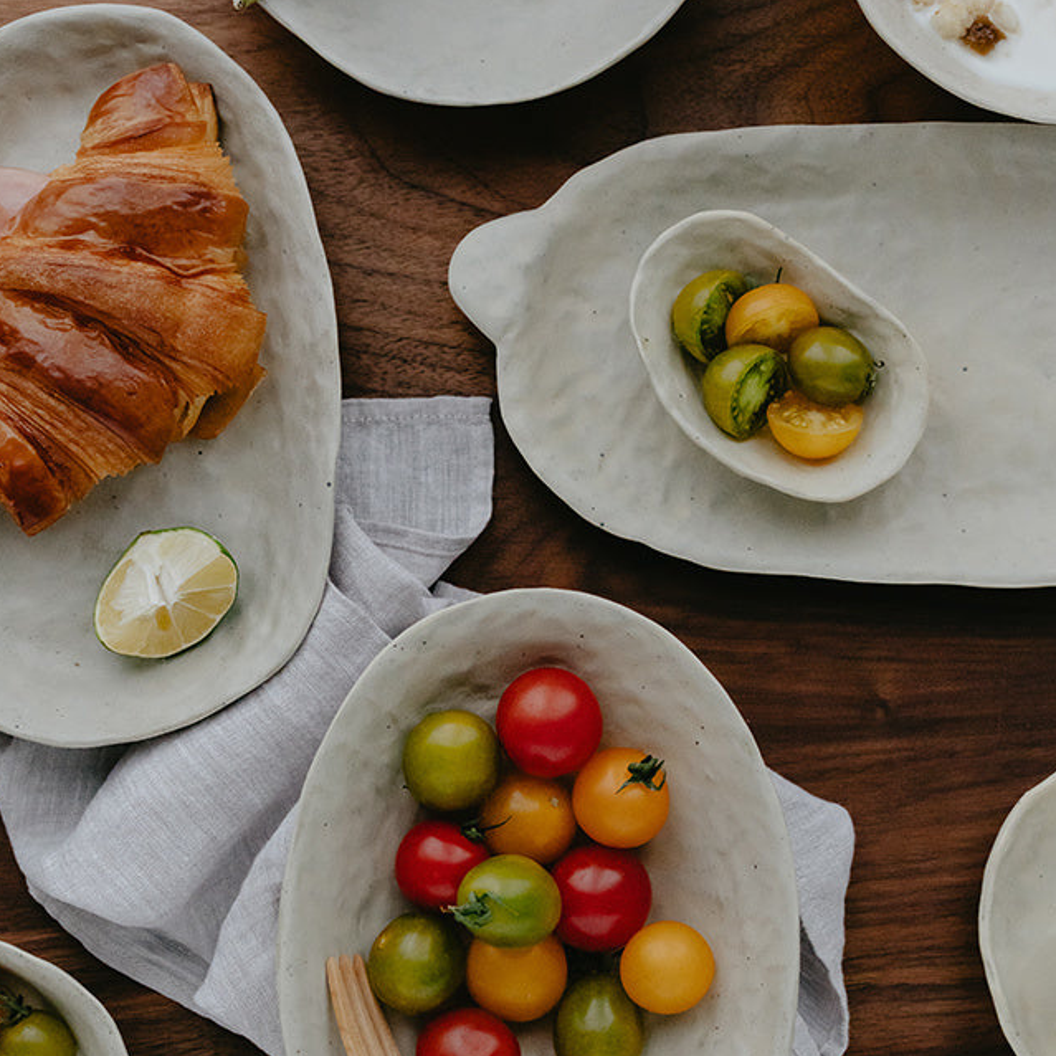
The real-world width of the red cherry tomato seen at column 600, row 898 is close to three centimetres.
Seen from the camera, the lime half seen at column 166, row 594 lies at a depth of fifty-one centimetres.
The actual length of the small ceramic bowl seen at column 835, row 309 is close to ten centimetres.
Edge to edge, the lime half seen at column 166, row 594 spans five centimetres.
The estimated width of the small ceramic bowl seen at column 835, row 309 is seven centimetres.
The vector from the small ceramic bowl seen at column 835, row 309 to the oval ceramic platter seen at column 691, row 878 has a length of eighteen centimetres.
